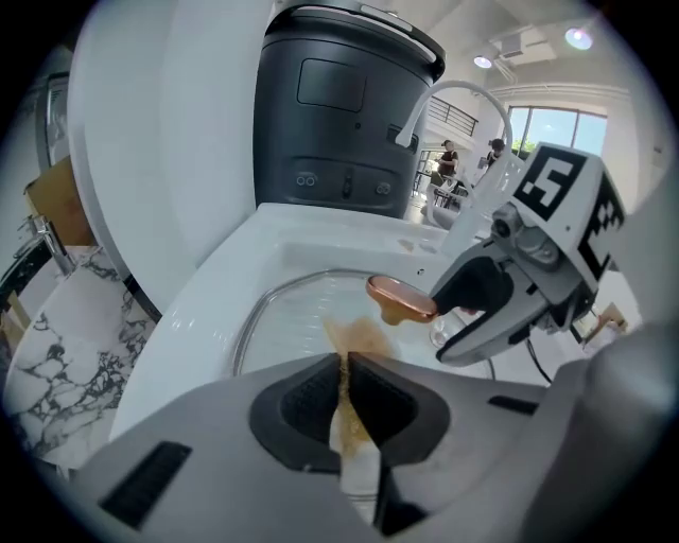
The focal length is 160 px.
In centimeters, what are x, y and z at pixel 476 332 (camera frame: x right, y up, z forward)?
(10.0, -4.4, 9.1)

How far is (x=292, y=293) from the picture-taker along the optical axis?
233 mm

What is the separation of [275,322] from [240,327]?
0.05m

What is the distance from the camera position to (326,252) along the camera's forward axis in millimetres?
284

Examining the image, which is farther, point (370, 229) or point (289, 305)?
point (370, 229)

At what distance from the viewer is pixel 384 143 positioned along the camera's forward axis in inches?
14.54

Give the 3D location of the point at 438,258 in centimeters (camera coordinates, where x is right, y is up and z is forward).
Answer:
(21.2, 3.0, 31.3)

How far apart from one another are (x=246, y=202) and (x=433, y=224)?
1.02 meters

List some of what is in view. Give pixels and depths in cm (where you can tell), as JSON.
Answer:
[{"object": "tan sponge", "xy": [354, 337]}, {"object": "dark appliance", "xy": [340, 117]}, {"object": "handle", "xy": [401, 298], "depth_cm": 13.5}]

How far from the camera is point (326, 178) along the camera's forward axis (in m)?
0.40

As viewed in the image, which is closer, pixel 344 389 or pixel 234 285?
pixel 344 389

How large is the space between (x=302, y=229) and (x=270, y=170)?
0.22m

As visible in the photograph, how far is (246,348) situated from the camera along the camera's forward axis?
0.445ft

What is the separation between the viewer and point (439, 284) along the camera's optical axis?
0.17m

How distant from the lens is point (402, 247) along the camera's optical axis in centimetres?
31.6

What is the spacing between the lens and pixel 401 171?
44.0cm

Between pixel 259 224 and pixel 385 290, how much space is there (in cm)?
25.8

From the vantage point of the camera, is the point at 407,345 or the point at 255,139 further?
the point at 255,139
